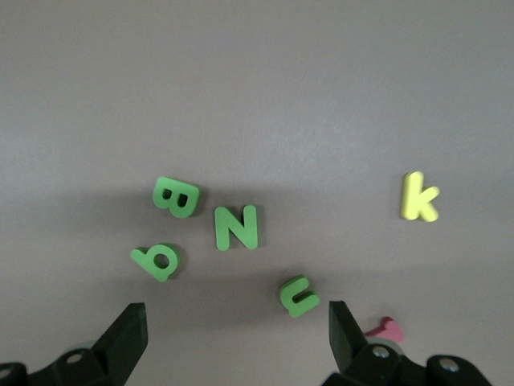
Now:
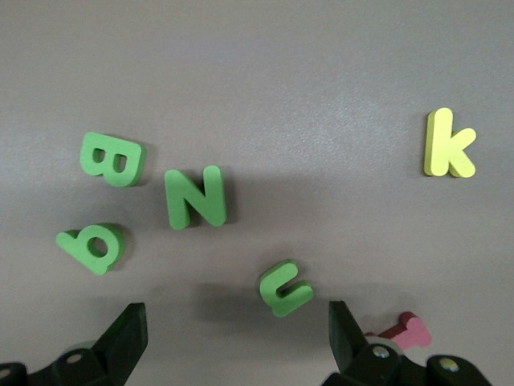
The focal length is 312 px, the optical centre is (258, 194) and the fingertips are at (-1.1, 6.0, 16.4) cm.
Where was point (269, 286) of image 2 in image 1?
[287, 294]
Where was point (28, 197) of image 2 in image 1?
[111, 221]
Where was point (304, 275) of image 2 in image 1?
[313, 287]
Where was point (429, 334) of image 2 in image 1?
[402, 334]
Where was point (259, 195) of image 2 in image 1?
[282, 227]
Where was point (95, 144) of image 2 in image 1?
[165, 185]
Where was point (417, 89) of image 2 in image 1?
[398, 156]
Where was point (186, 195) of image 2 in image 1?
[230, 225]
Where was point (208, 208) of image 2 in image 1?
[245, 236]
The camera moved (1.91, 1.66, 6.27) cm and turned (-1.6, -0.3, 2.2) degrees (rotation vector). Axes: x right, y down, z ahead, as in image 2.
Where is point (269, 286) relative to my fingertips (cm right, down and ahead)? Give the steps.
Match in image 1: (287, 294)
Lens distortion: small
With the camera's turn undone = (287, 294) rotated by (1.6, 0.3, -2.2) degrees = (292, 283)
Disparity in x = 292 − 269 = 23 px
Pixels from centre = 292 − 258 = 34 px
Depth = (focal length × move right − pixels from centre × move ahead) / disparity = (312 × 1.91 − 34 × 6.27) / 23 = (595.92 − 213.18) / 23 = 382.74 / 23 = 16.6 cm
Right of the camera = (x − centre x) × depth / focal length = (269 − 258) × 16.6 / 312 = 0.6 cm
Down from the camera = (y − centre y) × depth / focal length = (286 − 194) × 16.6 / 312 = 4.9 cm
Offset = (right, down, depth) − fingertips = (0.6, 4.9, 16.6) − (-1.1, 6.0, 16.4) = (1.7, -1.1, 0.2) cm
Is that point where the fingertips would close? yes
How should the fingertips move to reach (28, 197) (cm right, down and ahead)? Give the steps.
Match in image 1: (111, 221)
Lens distortion: small
With the camera's turn undone = (111, 221) rotated by (1.6, 0.3, -2.2) degrees = (114, 218)
Disparity in x = 114 − 28 = 86 px
Pixels from centre = 114 − 258 = -144 px
Depth = (focal length × move right − pixels from centre × move ahead) / disparity = (312 × 1.91 − (-144) × 6.27) / 86 = (595.92 − (-902.88)) / 86 = 1498.8 / 86 = 17.4 cm
Right of the camera ≈ -13.0 cm
Down from the camera ≈ 0.2 cm
Offset = (right, down, depth) − fingertips = (-13.0, 0.2, 17.4) − (-1.1, 6.0, 16.4) = (-11.9, -5.8, 1.0) cm
Is that point where the fingertips would close? no
